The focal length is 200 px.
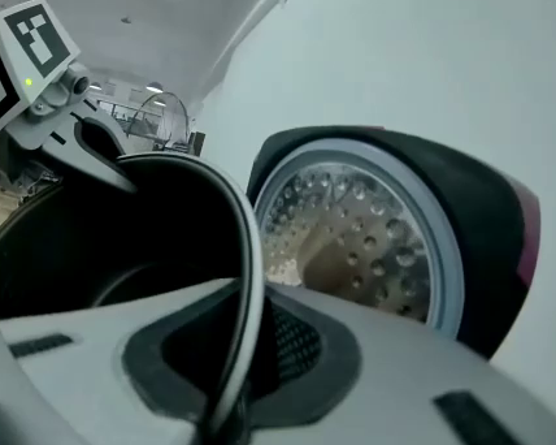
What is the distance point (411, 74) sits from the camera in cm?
25.3

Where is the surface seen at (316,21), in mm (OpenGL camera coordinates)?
(157, 661, -453)

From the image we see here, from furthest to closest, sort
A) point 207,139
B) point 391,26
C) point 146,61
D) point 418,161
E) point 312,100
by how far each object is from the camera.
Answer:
point 146,61 → point 207,139 → point 312,100 → point 391,26 → point 418,161

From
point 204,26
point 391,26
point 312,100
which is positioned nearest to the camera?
point 391,26

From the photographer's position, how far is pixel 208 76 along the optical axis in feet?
8.10

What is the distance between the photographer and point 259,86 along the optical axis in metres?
0.78

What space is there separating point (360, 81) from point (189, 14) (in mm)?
3874

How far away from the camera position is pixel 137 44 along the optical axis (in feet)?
8.17

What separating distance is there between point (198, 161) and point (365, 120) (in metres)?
0.35

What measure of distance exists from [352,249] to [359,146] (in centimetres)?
7.3

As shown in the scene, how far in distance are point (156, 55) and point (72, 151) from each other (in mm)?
5391

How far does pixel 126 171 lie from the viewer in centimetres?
14.6

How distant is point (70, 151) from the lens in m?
0.10

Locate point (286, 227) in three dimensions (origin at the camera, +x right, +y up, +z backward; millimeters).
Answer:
(9, -5, -212)

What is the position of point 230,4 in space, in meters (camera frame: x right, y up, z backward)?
(-0.596, 3.174, -1.747)

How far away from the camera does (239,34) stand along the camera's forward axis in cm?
116.3

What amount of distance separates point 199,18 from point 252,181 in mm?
4022

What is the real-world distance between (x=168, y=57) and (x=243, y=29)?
147.12 inches

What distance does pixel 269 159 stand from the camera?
210mm

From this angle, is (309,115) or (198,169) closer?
(198,169)

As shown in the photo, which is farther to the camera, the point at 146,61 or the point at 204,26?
the point at 146,61

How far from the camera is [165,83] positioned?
394.0cm

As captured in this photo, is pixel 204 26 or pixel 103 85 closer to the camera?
pixel 204 26
